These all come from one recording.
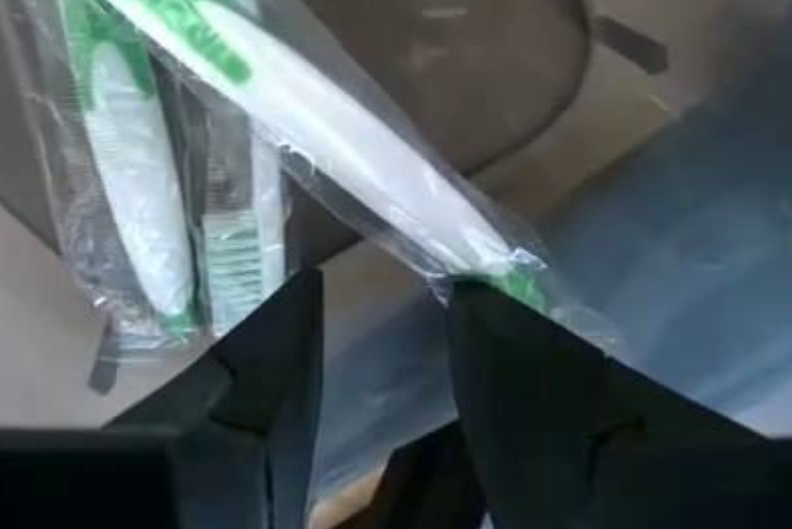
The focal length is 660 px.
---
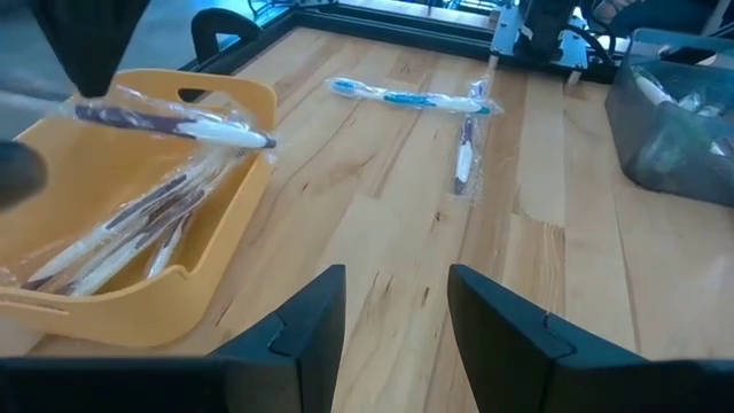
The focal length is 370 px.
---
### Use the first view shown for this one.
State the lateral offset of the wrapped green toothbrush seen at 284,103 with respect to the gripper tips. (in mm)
17 left

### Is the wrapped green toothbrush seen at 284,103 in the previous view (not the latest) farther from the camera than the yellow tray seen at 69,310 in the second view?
No

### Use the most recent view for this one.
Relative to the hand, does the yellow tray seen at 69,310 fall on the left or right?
left

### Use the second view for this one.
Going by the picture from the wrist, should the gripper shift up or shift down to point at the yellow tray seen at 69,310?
down

